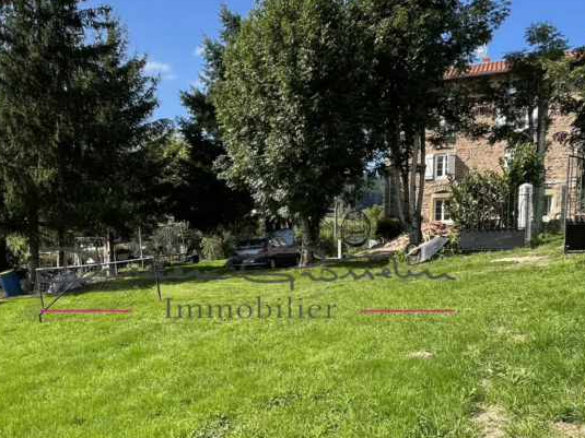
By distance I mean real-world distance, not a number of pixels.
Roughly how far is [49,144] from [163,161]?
25.4ft

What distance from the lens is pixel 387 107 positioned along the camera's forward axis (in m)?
15.9

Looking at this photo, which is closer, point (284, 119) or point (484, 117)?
point (284, 119)

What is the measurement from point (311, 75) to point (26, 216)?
10.9 metres

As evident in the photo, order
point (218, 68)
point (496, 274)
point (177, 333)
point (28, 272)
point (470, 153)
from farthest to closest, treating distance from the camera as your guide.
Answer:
1. point (470, 153)
2. point (218, 68)
3. point (28, 272)
4. point (496, 274)
5. point (177, 333)

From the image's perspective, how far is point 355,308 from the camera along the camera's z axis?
7.35 metres

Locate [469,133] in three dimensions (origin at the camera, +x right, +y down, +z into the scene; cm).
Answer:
(668, -312, 2027)

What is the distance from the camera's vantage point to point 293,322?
6.81 meters

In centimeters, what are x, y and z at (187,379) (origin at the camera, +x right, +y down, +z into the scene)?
(-107, 162, 458)

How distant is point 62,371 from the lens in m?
5.31

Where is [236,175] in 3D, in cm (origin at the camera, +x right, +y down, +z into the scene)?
(-197, -134, 1614)

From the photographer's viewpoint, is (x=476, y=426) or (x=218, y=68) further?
(x=218, y=68)

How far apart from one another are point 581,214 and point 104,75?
15.2 metres

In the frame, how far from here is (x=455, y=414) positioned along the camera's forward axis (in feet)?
10.5

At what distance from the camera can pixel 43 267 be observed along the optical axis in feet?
69.7

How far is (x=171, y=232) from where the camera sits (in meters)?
30.8

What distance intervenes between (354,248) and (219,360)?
1943 centimetres

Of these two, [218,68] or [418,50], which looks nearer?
[418,50]

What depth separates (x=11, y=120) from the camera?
615 inches

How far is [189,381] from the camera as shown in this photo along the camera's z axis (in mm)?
4522

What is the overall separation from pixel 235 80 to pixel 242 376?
1281cm

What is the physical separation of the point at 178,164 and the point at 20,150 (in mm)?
9256

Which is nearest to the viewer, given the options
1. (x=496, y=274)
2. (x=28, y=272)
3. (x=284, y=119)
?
(x=496, y=274)
